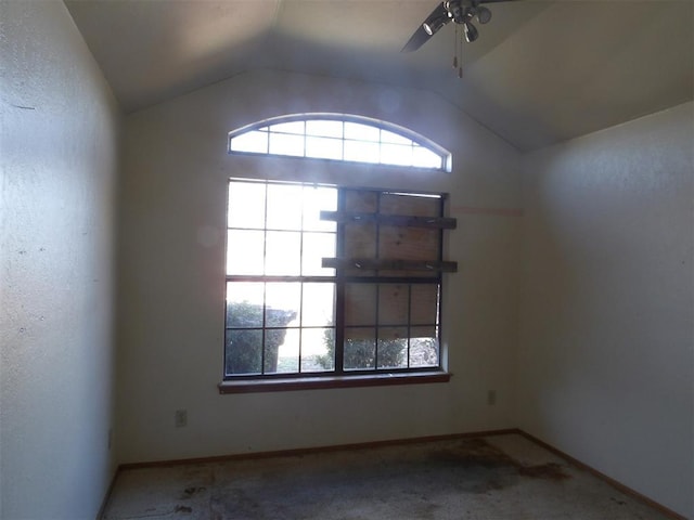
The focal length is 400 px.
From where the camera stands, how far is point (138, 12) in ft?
5.91

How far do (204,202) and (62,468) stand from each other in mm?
1897

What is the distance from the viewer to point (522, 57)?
2.78 m

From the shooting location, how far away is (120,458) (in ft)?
9.45

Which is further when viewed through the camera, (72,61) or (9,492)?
(72,61)

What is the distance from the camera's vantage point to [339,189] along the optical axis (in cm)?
341

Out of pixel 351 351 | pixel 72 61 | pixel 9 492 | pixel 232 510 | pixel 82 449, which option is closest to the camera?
pixel 9 492

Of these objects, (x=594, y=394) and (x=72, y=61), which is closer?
(x=72, y=61)

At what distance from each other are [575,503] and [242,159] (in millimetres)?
3349

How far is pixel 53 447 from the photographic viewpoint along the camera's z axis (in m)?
1.56

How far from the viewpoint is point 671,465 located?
8.25 feet

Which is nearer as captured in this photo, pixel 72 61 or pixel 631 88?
pixel 72 61

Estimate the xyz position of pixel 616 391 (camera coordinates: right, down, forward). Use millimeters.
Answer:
(1930, 943, 2885)

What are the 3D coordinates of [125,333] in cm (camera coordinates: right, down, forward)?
(-159, 53, 290)

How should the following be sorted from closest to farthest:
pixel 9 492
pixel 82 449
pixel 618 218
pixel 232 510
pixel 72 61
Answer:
pixel 9 492 → pixel 72 61 → pixel 82 449 → pixel 232 510 → pixel 618 218

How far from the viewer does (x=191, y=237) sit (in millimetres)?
3018

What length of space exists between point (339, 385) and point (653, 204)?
2604 millimetres

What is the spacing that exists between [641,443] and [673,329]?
81cm

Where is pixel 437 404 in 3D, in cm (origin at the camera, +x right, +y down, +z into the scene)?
(80, 128, 356)

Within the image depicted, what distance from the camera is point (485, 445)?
3.47 metres

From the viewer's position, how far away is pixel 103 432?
246 cm

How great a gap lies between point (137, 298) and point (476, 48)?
3.00m

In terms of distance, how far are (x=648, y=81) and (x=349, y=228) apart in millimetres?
2227
